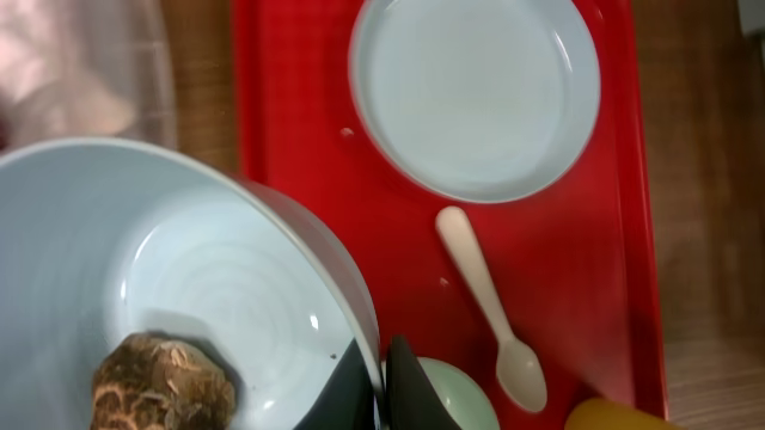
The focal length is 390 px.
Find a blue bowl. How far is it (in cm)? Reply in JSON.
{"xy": [204, 275], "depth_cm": 11.7}
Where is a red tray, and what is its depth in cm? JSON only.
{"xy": [299, 120], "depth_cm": 27.1}
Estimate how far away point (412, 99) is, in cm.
28.4
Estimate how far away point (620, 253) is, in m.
0.308
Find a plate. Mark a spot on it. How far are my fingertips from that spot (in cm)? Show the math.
Where the fingertips would meet: pixel (379, 353), depth ~ 9.5 cm
Plate: pixel (479, 88), depth ~ 29.3 cm
Ahead = object depth - fingertip depth = 29.3 - 9.5 = 19.8 cm
Right of the fingertips ~ 7.4 cm
Down from the fingertips ~ -13.0 cm
Straight-line distance = sqrt(ahead**2 + right**2 + down**2) = sqrt(19.8**2 + 7.4**2 + (-13.0)**2) = 24.8 cm
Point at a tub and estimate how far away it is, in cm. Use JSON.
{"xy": [132, 72], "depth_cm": 24.7}
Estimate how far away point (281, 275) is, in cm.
11.6
